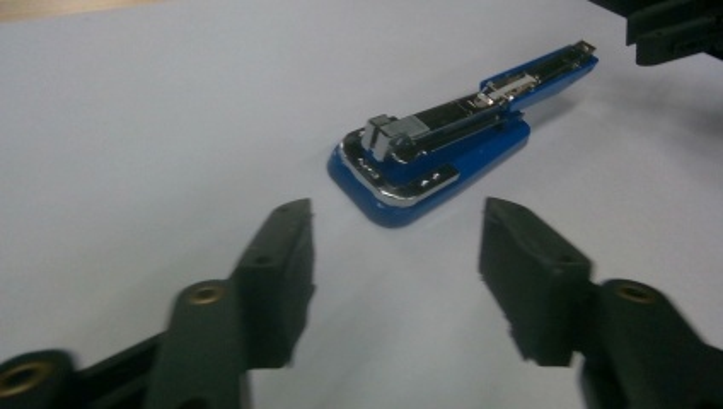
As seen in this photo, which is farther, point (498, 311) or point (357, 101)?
point (357, 101)

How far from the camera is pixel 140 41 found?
9.62 inches

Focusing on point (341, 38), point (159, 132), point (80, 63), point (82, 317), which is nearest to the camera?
point (82, 317)

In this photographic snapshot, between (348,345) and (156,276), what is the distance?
3.21 inches

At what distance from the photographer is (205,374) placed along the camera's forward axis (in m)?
0.051

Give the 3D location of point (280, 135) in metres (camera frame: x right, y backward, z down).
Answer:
(-0.046, -0.211, -0.040)

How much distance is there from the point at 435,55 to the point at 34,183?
0.272 meters

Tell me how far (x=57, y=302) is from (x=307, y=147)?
129 mm

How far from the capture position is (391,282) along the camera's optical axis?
6.47 inches

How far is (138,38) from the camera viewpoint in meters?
0.246

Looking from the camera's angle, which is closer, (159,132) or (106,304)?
(106,304)

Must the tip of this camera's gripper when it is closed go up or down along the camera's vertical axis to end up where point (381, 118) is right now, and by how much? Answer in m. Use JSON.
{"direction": "up", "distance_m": 0.047}

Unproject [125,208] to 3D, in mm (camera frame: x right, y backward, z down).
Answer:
(-105, -164, 2)

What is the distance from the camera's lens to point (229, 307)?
0.065m

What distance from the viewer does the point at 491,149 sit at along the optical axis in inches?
8.72

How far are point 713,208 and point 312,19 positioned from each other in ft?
1.038

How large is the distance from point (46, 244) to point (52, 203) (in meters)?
0.021

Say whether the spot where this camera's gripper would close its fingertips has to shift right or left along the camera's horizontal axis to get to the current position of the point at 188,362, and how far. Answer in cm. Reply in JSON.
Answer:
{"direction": "left", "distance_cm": 3.5}

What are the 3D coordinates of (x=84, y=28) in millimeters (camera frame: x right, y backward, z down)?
(-184, -243, -117)

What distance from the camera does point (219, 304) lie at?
66 mm

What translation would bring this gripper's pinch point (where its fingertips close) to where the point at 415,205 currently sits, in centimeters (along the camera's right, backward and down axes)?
(1.7, -6.9, -0.7)

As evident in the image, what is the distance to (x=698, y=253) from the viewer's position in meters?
0.209

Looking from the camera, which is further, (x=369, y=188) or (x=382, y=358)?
(x=369, y=188)

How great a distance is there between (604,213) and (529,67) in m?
0.106

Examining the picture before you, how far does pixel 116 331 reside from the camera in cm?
13.2

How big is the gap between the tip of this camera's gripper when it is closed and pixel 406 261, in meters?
0.063

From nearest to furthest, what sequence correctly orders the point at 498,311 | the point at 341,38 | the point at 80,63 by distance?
the point at 498,311 → the point at 80,63 → the point at 341,38
